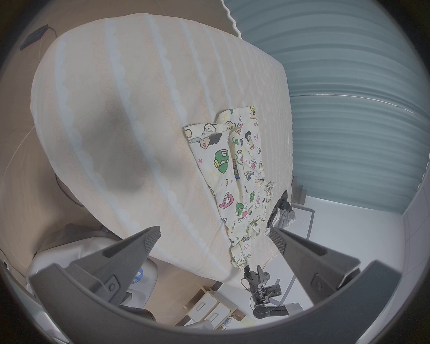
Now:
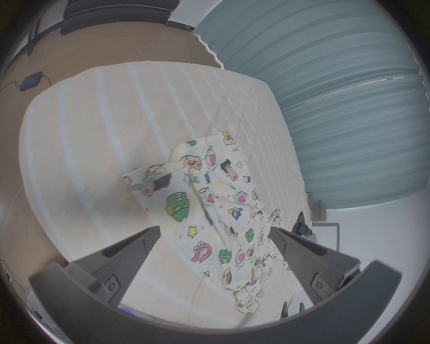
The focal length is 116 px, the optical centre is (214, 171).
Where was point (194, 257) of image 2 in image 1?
[221, 204]
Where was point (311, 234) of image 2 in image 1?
[291, 210]
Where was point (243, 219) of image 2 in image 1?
[251, 182]
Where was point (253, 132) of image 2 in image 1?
[267, 111]
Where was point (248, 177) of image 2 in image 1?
[259, 149]
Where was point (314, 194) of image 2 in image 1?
[298, 179]
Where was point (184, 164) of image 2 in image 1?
[227, 127]
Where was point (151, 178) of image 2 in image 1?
[206, 134]
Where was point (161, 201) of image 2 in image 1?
[211, 155]
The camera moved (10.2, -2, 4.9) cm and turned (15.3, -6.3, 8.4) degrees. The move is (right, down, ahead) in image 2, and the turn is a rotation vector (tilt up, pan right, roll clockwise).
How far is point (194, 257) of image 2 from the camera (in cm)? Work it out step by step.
Same point in image 1: (221, 204)
Lens distortion: too large to triangulate
Depth ≈ 19.2 cm
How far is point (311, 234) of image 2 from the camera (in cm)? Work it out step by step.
Same point in image 1: (291, 210)
Lens distortion: too large to triangulate
Depth ≈ 63.1 cm
